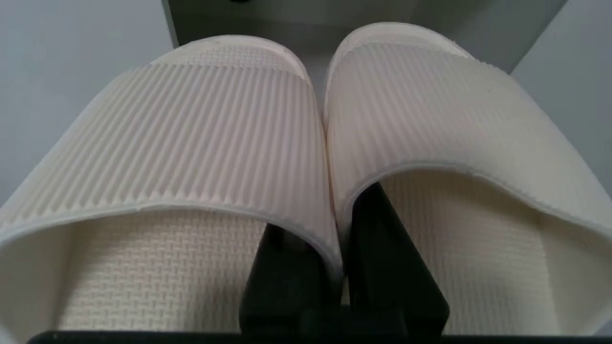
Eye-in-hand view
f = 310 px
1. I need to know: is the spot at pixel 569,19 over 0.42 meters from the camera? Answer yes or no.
no
